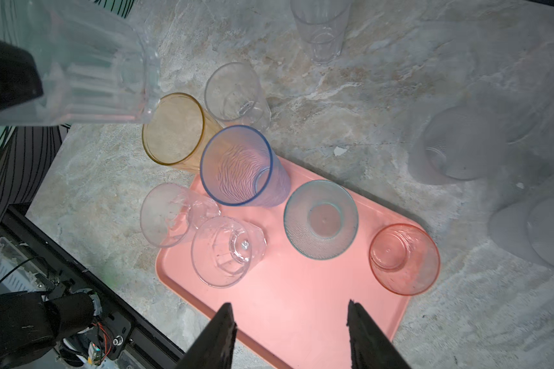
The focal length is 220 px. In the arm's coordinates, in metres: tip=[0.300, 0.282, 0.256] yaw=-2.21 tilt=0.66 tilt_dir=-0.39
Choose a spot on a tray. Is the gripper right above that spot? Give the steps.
Tray: pixel (305, 318)
Going straight down, the gripper lands at: (317, 255)
Gap right in the picture ≈ -0.019 m
Gap up in the picture ≈ -0.088 m
Picture right, in the arm's axes = (cos(yaw), sin(yaw)) = (cos(-2.21), sin(-2.21)) = (-0.597, -0.803)
Picture up, in the arm's axes = (-sin(yaw), cos(yaw)) = (0.803, -0.597)
Move = gap right · picture right + gap up · picture up = -0.019 · (-0.597, -0.803) + (-0.088) · (0.803, -0.597) = (-0.059, 0.068) m
New position = tip + move = (0.300, 0.282) + (-0.059, 0.068) = (0.241, 0.350) m
Length of the move = √((-0.059)² + 0.068²) = 0.090 m
Lined up (within 0.02 m)? 0.090 ≥ 0.02, so no
